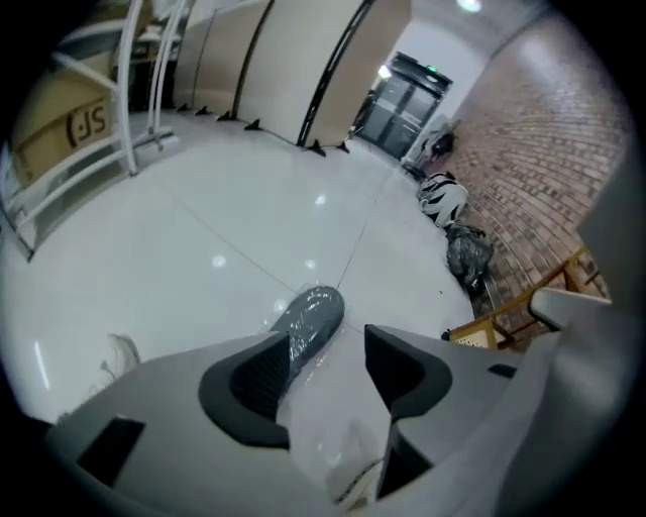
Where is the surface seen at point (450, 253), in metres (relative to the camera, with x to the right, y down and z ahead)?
(0.756, -0.004, 0.760)

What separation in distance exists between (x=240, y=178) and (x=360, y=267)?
1.930 feet

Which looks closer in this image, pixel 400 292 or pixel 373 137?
pixel 400 292

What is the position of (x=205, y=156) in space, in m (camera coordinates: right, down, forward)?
(-0.590, -0.489, 0.558)

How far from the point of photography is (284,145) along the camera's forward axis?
95.5cm

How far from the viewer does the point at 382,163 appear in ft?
6.863

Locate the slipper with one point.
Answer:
[308,318]

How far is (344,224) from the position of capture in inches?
23.81

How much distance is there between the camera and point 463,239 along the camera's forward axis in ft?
2.357

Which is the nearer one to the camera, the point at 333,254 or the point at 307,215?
the point at 333,254

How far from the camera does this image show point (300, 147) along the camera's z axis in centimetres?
102.2

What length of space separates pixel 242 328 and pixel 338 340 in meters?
0.207

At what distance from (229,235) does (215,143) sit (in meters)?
0.772

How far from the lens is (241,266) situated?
33.8 cm

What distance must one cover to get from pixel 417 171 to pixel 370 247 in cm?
321.8

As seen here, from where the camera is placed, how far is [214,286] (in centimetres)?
28.4

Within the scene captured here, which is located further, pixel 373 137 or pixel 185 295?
pixel 373 137

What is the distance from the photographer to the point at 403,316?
42.8cm
